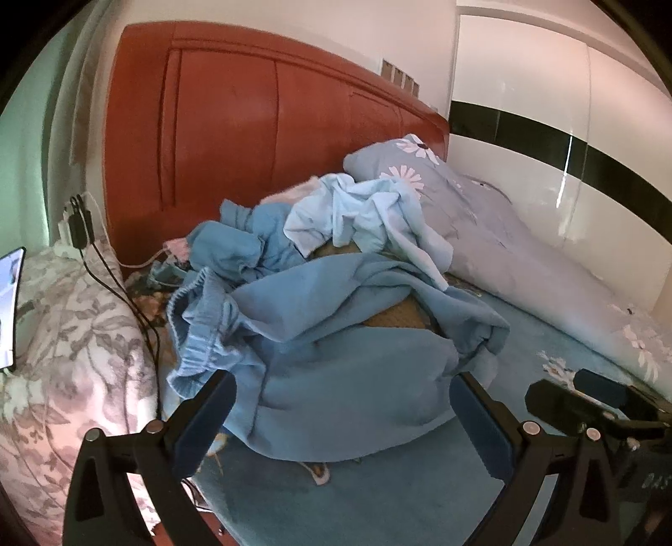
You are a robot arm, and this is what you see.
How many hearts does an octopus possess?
Three hearts

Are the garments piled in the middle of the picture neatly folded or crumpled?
The garments are crumpled in a loose heap.

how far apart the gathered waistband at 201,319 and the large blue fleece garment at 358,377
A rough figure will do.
16 cm

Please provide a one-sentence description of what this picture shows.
A two-jawed black gripper faces a bed with a reddish wooden headboard, on which blue clothes lie in a heap beside grey bedding with a daisy pattern.

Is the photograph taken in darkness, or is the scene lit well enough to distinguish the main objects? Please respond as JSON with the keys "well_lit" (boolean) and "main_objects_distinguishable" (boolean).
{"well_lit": true, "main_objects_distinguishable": true}

